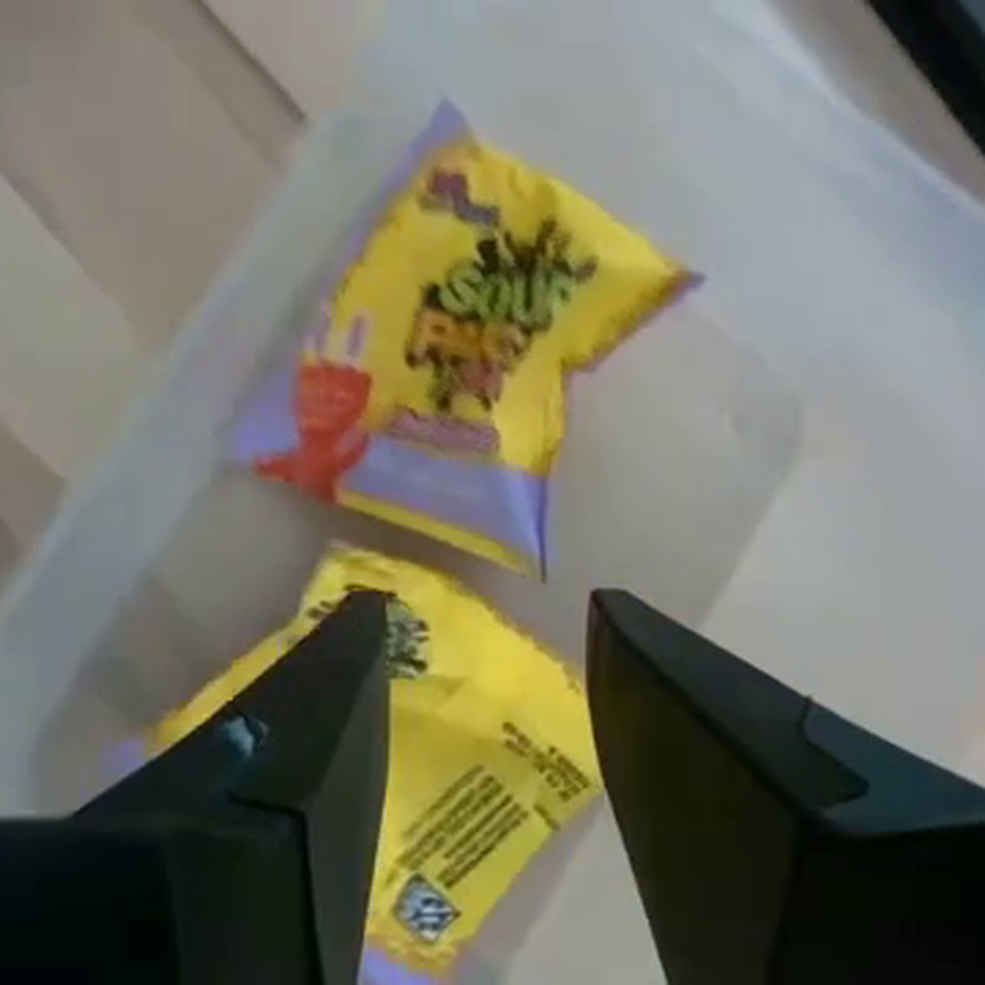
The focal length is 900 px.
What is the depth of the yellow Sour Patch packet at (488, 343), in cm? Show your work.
Real size ≈ 7.1 cm
Endpoints: (378, 516), (581, 198)
Size in the image = sqrt((581 - 378)^2 + (516 - 198)^2) = 377 px
Distance from the camera = focal length * real size / size in the image = 900 * 7.1 / 377 = 16.9 cm
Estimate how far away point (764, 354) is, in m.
0.207
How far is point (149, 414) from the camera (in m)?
0.184
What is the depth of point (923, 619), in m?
0.211
